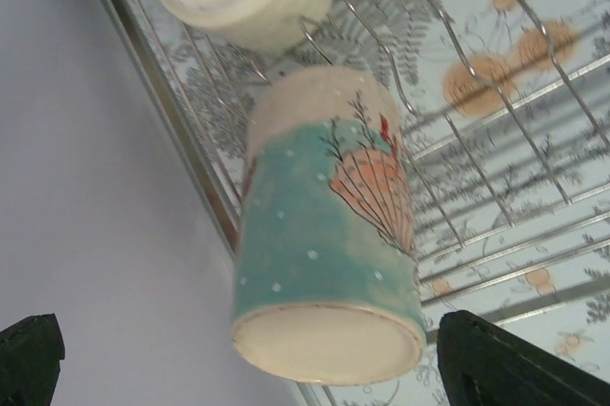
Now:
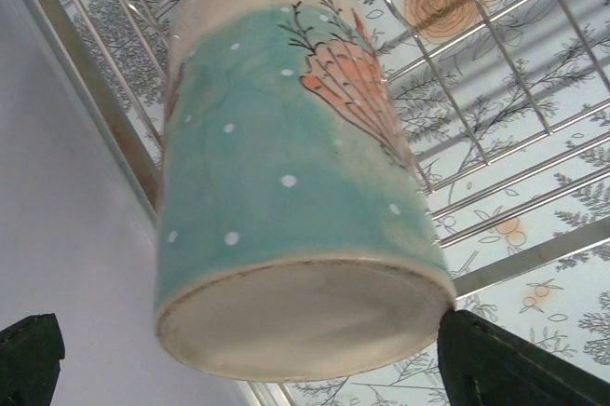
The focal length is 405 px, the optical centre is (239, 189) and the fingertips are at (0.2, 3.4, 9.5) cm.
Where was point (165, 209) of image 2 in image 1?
[240, 261]
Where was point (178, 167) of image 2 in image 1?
[250, 235]
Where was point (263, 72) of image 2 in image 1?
[305, 175]
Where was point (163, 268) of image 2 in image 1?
[237, 299]
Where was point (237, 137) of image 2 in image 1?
[285, 221]
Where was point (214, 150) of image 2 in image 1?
[271, 228]
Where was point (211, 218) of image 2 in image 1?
[267, 273]
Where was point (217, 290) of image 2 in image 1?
[267, 317]
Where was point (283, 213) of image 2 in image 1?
[307, 275]
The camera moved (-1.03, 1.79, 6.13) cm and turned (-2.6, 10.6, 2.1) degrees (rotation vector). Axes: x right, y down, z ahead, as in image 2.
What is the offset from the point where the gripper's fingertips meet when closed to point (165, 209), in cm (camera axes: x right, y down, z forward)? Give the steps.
In image 1: (240, 261)
Lens distortion: small
With the camera's turn undone = (240, 261) rotated by (2.6, -10.6, -2.1) degrees = (167, 244)
Disparity in y = 244 - 209 = 35 px
Pixels from centre = 244 - 189 = 55 px
Depth = (focal length * move down - pixels from centre * move ahead) / disparity = (405 * 1.79 - 55 * 6.13) / 35 = (724.95 - 337.15) / 35 = 387.8 / 35 = 11.1 cm
Right of the camera = (x - centre x) * depth / focal length = (165 - 239) * 11.1 / 405 = -2.0 cm
Down from the camera = (y - centre y) * depth / focal length = (209 - 189) * 11.1 / 405 = 0.5 cm
From the fingertips = (right, down, depth) - fingertips = (-2.0, 0.5, 11.1) - (0.2, 3.4, 9.5) = (-2.2, -2.9, 1.6) cm
Between the fingers? no
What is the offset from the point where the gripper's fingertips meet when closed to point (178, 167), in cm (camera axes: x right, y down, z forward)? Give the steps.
In image 1: (250, 235)
Lens distortion: small
With the camera's turn undone = (250, 235) rotated by (2.6, -10.6, -2.1) degrees = (176, 218)
Disparity in y = 218 - 167 = 51 px
Pixels from centre = 218 - 189 = 29 px
Depth = (focal length * move down - pixels from centre * move ahead) / disparity = (405 * 1.79 - 29 * 6.13) / 51 = (724.95 - 177.77) / 51 = 547.18 / 51 = 10.7 cm
Right of the camera = (x - centre x) * depth / focal length = (178 - 239) * 10.7 / 405 = -1.6 cm
Down from the camera = (y - centre y) * depth / focal length = (167 - 189) * 10.7 / 405 = -0.6 cm
From the fingertips = (right, down, depth) - fingertips = (-1.6, -0.6, 10.7) - (0.2, 3.4, 9.5) = (-1.8, -4.0, 1.2) cm
Between the fingers? no
